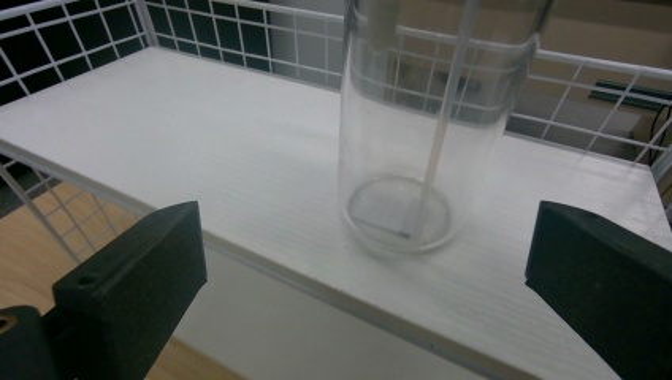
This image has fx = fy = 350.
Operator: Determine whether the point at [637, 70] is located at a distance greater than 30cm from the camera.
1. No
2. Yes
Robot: 1. No
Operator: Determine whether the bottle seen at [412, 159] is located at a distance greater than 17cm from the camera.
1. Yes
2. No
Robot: 2. No
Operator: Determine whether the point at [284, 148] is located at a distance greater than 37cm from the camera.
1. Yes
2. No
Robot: 2. No
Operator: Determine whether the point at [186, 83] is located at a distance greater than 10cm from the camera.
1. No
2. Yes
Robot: 2. Yes
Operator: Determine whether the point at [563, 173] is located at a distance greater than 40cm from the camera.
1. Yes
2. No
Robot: 2. No
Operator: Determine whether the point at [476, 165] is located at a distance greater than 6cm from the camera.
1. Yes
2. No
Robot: 1. Yes
